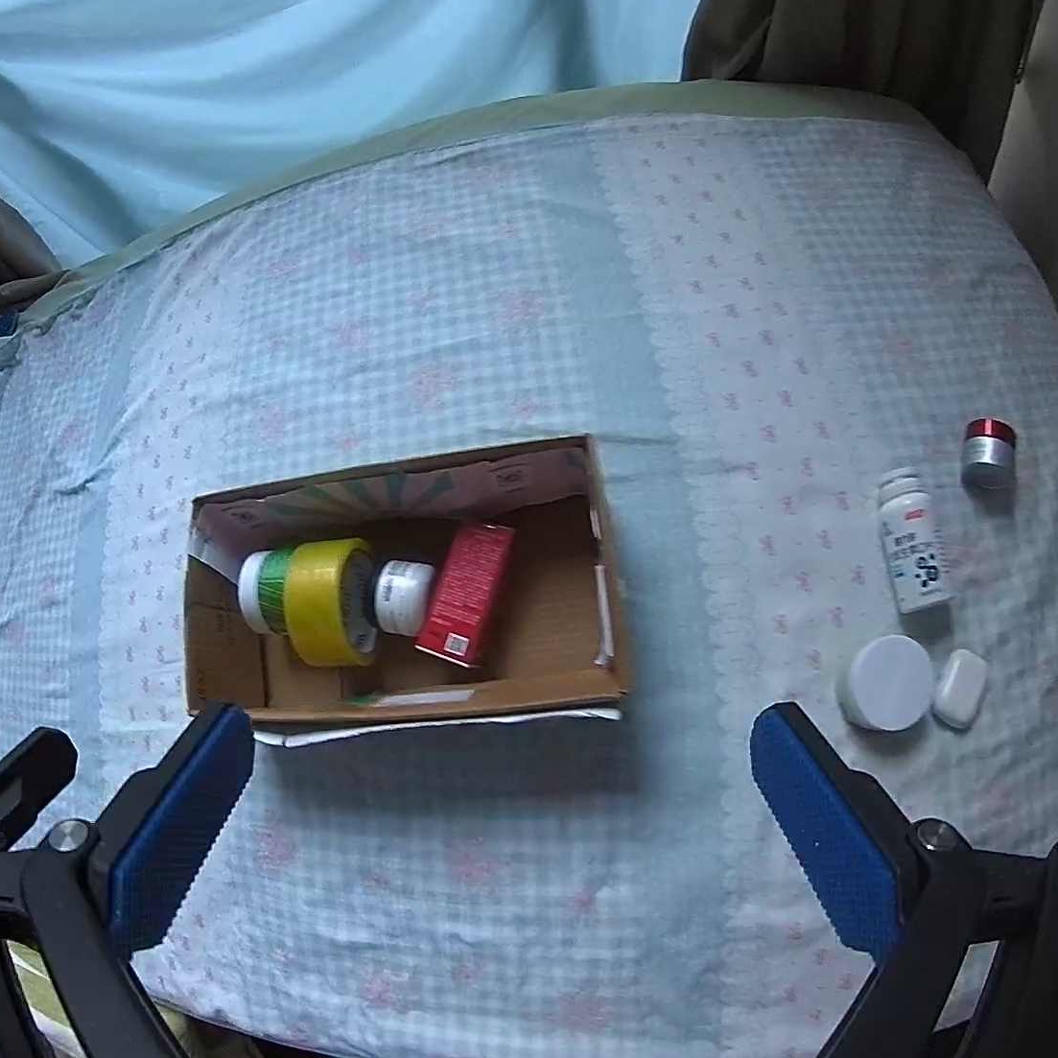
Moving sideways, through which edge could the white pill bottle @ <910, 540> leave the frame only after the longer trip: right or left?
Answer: left
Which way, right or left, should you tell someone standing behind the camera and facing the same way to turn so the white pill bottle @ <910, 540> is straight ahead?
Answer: right
